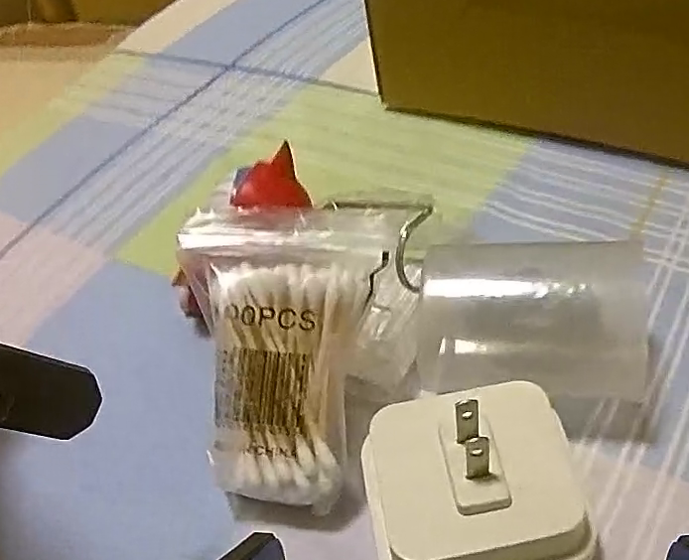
[INFO] viewer distance to the white plug adapter located at (477, 495): 19.0 cm
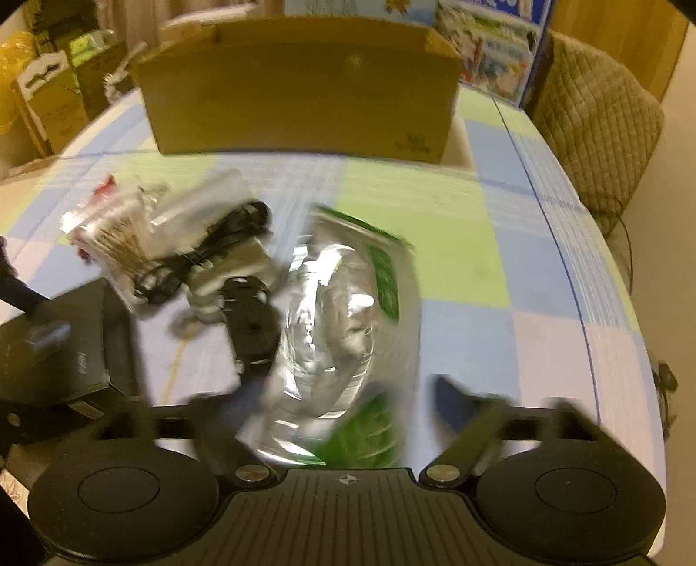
[INFO] viewer distance to the point at (605, 215): 68.1 cm
